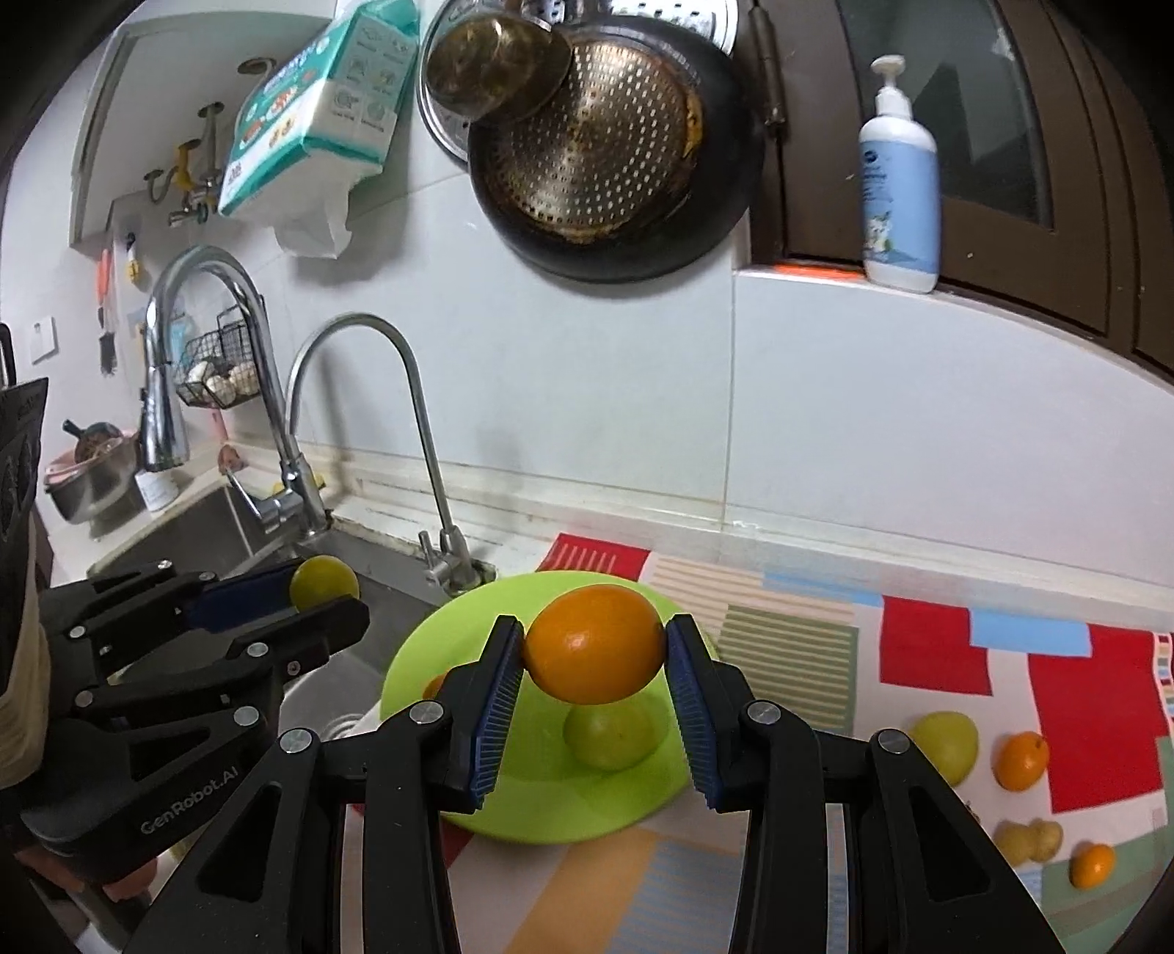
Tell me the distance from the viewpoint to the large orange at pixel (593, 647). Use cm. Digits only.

10.7

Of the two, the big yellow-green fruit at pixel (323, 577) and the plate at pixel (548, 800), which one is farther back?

plate

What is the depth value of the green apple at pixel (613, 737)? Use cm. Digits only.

20.8

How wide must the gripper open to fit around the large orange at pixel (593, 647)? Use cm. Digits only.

3.7

